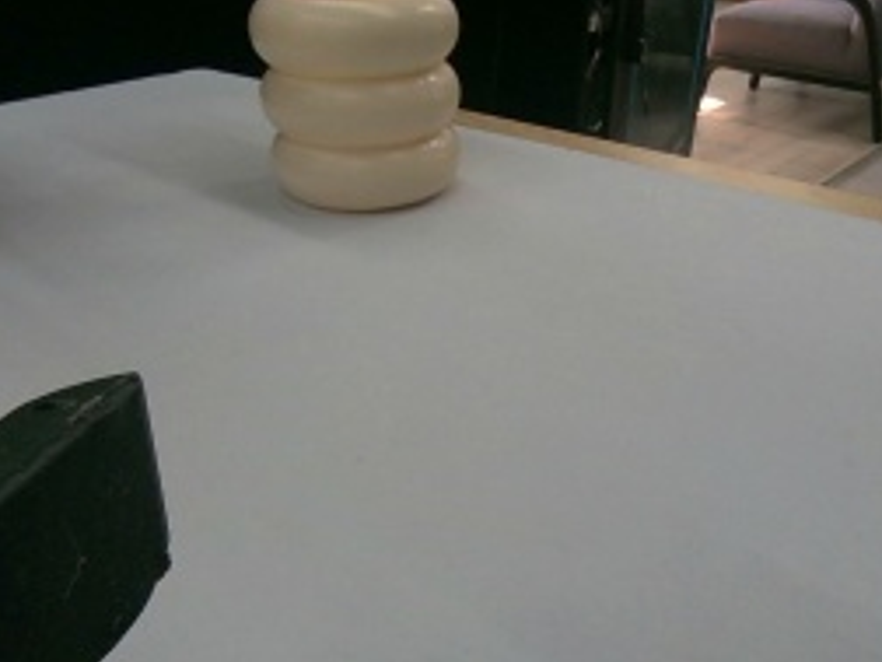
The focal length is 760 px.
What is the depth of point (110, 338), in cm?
28.9
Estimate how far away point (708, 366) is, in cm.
27.4
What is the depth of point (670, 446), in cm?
23.5
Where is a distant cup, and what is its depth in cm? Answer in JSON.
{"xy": [358, 103], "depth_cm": 35.9}
